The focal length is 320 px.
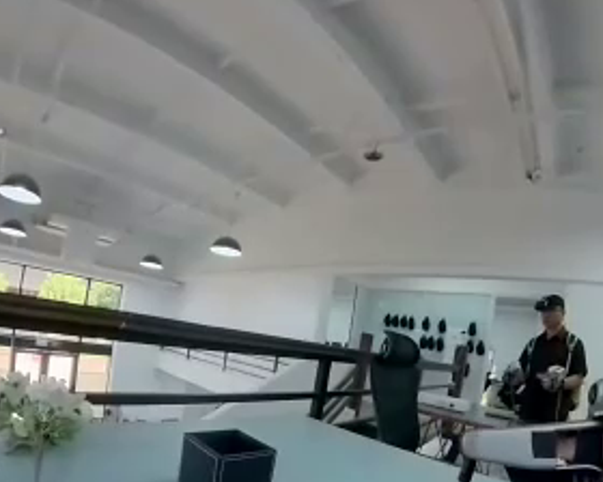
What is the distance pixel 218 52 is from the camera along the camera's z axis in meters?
3.570

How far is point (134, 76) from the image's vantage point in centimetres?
376.4

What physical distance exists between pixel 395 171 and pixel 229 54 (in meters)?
2.954

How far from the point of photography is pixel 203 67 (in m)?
3.589

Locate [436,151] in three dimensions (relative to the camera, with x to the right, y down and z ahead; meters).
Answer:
(1.833, -1.279, 4.486)

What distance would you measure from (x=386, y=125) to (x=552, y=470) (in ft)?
14.953

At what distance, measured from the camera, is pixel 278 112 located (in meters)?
4.357

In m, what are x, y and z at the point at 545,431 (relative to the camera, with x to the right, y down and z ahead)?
(0.178, 0.122, 0.175)

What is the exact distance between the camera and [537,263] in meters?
3.873

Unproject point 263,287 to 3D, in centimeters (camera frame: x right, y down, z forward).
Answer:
(-69.4, 83.9, 595.7)

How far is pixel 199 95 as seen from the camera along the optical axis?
4145 mm

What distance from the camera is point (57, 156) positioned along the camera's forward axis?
14.920 feet

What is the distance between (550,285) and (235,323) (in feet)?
17.036

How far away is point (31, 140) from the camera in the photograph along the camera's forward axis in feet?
14.369

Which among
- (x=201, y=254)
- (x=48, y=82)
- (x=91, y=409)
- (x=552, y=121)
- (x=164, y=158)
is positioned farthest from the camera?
(x=201, y=254)

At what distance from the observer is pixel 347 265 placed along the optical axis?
5303 mm

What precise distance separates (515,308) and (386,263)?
2553 mm

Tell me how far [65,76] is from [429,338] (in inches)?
274.40

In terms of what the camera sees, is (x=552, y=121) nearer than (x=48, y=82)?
Yes

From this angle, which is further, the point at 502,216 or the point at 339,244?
the point at 339,244

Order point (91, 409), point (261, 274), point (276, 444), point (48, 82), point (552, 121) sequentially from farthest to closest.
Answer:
1. point (261, 274)
2. point (48, 82)
3. point (552, 121)
4. point (276, 444)
5. point (91, 409)

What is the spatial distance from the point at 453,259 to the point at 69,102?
5.594 metres

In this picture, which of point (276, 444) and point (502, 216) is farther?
point (502, 216)
